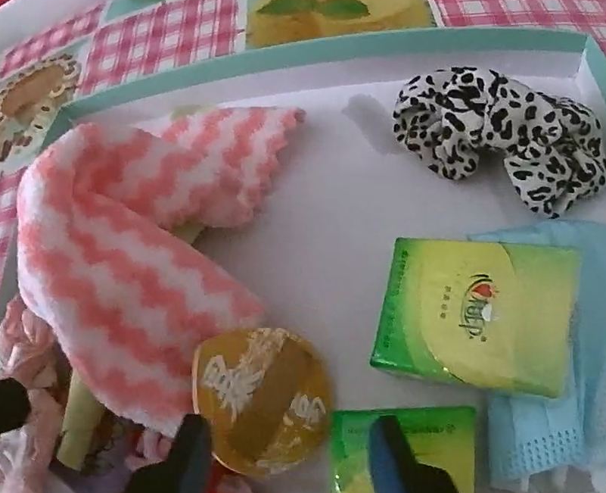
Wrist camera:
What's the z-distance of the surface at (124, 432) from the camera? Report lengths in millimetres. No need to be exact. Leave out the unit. 158
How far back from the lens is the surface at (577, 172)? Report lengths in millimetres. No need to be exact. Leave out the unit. 159
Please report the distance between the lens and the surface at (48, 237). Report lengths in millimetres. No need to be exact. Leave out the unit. 129
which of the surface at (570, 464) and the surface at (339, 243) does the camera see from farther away surface at (339, 243)
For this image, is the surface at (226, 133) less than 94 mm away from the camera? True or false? false
